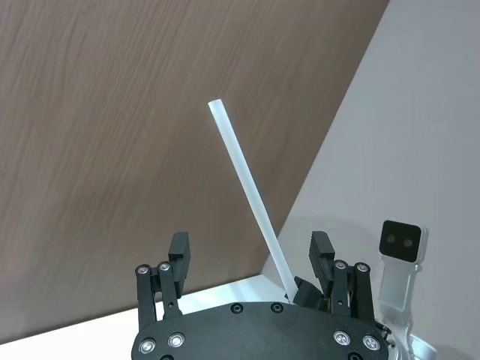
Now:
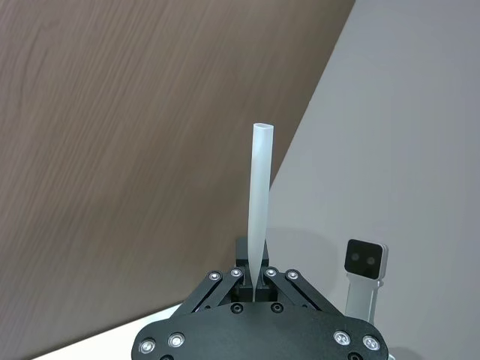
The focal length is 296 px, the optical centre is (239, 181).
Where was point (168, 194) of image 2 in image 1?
[201, 177]
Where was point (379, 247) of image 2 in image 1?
[418, 228]
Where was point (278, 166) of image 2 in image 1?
[315, 154]
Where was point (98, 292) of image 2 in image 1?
[136, 268]
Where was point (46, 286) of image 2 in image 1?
[89, 258]
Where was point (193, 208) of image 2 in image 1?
[227, 192]
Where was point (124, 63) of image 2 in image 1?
[157, 45]
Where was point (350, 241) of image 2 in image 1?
[386, 222]
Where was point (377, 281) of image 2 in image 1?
[415, 265]
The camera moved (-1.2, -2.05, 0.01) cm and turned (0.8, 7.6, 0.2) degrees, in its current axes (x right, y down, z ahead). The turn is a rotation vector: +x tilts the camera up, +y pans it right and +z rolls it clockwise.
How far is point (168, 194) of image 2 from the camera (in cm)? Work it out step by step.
Same point in image 1: (201, 177)
Lens distortion: small
With the camera's turn undone = (201, 177) rotated by (-0.8, -7.6, -0.2) degrees = (160, 181)
Shift in y = 181 - 194 = -13 px
Pixels from centre = 181 - 181 = 0 px
Depth = (focal length · move down - pixels from centre · move ahead) / shift = (296 · (-2.05) - 0 · 0.01) / (-13) = (-606.8 - 0) / (-13) = -606.8 / (-13) = 46.7 cm
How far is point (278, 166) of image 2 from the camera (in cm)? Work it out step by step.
Same point in image 1: (315, 154)
Lens distortion: small
With the camera's turn undone = (315, 154) rotated by (-0.8, -7.6, -0.2) degrees = (274, 159)
Shift in y = 159 - 166 = -7 px, too small to triangulate
Depth ≈ 82.2 cm
